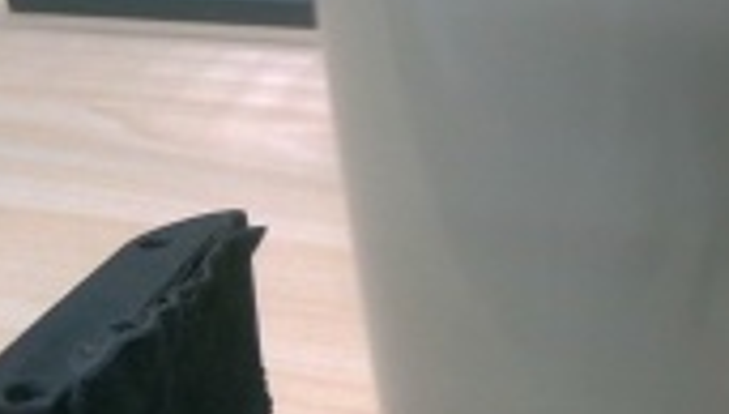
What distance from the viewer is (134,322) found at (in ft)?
0.27

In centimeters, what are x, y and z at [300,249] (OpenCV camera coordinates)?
(-2.0, 1.4, 31.6)

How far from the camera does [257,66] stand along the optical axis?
17.64 inches

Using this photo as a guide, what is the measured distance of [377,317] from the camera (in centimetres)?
15.9

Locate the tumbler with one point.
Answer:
(586, 177)

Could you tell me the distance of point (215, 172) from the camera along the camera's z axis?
365 mm

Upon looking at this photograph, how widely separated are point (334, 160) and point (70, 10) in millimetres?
228

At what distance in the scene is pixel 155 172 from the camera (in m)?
0.37

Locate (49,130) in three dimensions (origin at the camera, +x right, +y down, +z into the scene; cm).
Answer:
(-12.7, -3.2, 41.0)

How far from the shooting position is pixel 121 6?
20.16 inches

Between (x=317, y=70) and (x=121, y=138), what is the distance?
0.308 feet

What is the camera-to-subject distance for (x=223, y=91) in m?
0.43

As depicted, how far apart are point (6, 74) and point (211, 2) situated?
0.10 meters

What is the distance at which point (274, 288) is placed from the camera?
0.30m
